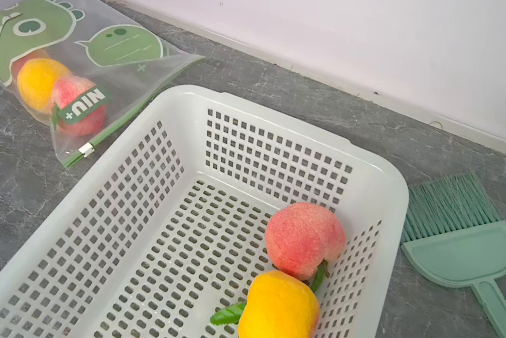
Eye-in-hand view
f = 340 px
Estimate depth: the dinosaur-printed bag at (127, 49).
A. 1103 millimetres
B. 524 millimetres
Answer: B
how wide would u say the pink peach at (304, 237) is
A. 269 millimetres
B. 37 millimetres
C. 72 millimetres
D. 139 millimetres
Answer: C
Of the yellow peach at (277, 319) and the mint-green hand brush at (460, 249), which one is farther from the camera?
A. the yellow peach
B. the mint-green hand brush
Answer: B
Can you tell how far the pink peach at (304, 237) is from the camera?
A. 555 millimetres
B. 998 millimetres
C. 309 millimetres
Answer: C
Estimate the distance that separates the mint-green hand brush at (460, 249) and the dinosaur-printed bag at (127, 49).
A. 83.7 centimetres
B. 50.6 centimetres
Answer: B
